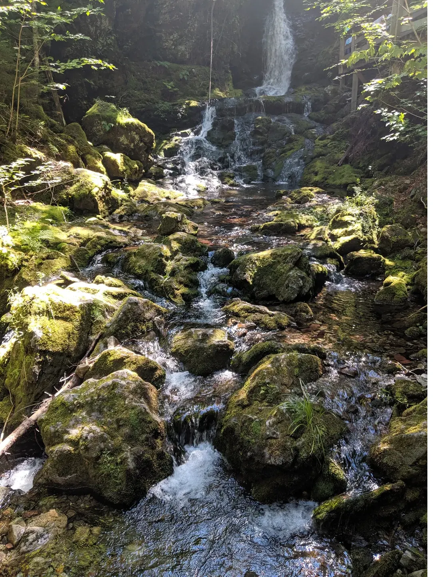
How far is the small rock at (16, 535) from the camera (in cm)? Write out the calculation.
Endpoints: (22, 521), (13, 546)
True span ≈ 19.4 cm
Apparent span = √((22 - 13)² + (546 - 521)²) = 27 px
Focal length ≈ 340 px
Depth = focal length × true span / apparent span = 340 × 19.4 / 27 = 244.3 cm
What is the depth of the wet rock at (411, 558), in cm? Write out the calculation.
Endpoints: (399, 561), (426, 561)
True span ≈ 16.6 cm
Apparent span = 426 - 399 = 27 px
Depth = focal length × true span / apparent span = 340 × 16.6 / 27 = 209.0 cm
